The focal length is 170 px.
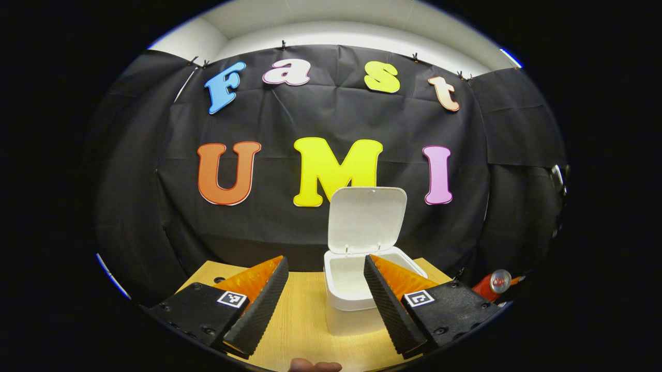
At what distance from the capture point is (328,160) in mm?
595

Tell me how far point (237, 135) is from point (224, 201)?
0.984 feet

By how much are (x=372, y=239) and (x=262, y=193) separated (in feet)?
1.38

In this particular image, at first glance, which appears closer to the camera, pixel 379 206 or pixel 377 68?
pixel 379 206

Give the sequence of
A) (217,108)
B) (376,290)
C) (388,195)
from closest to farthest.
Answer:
(376,290) → (388,195) → (217,108)

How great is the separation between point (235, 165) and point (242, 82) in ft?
1.44

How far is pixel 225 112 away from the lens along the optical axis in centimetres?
52.3

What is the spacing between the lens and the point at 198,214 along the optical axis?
52.8 centimetres

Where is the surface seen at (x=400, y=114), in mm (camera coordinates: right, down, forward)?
(307, -372, 610)

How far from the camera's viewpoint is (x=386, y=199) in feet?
1.16

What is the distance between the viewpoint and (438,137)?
1.991 ft

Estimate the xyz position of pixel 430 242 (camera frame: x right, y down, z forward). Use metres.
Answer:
(0.492, 0.290, 0.665)

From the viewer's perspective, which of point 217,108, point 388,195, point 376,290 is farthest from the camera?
point 217,108

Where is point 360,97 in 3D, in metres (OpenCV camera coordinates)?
(0.132, -0.446, 0.598)

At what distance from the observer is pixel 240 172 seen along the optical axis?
55.7cm

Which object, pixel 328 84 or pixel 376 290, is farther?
pixel 328 84

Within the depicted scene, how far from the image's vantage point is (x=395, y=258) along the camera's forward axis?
34.6 cm

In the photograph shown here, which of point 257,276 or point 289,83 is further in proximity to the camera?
point 289,83

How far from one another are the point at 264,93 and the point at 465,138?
3.233 ft

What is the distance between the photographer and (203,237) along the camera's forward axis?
541 millimetres

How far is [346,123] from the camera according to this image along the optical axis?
60.0 centimetres

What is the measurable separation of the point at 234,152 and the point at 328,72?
0.57 meters

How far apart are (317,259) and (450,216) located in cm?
66.0
